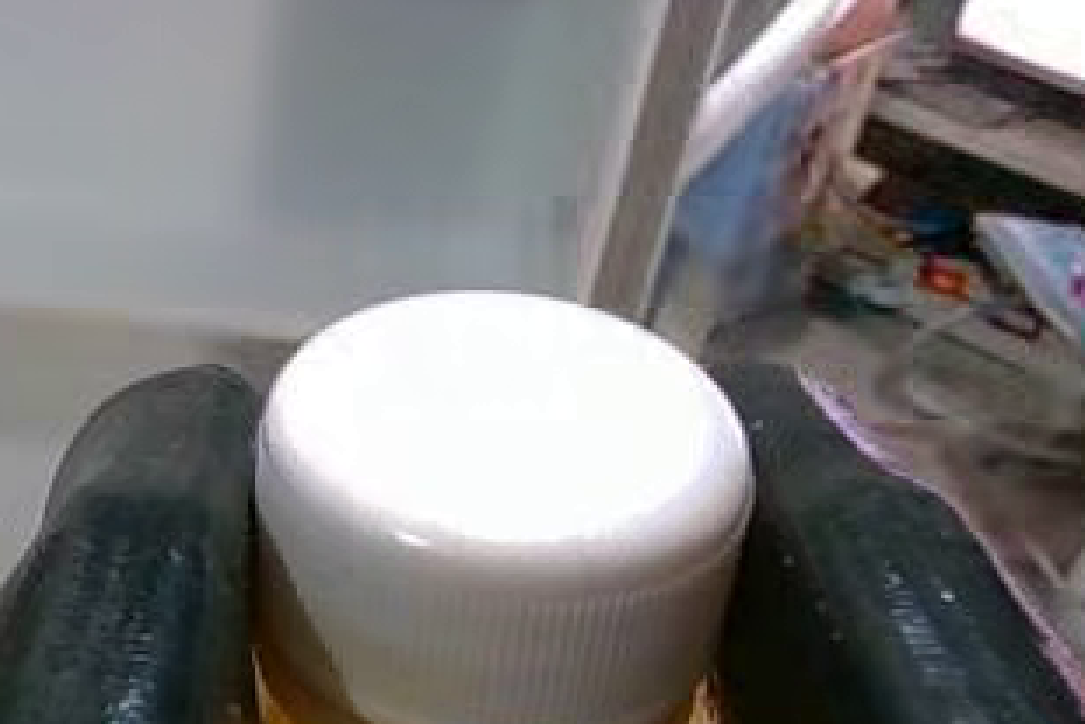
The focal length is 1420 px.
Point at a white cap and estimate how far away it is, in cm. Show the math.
Position in the image: (505, 484)
Edge pixels: (264, 545), (736, 545)
Span in the image = 736 - 264 = 472 px
True span ≈ 2.6 cm
Distance from the camera = focal length · true span / span in the image = 1420 · 2.6 / 472 = 7.8 cm
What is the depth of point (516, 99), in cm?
51.6
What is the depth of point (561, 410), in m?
0.081
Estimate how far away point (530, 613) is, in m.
0.072
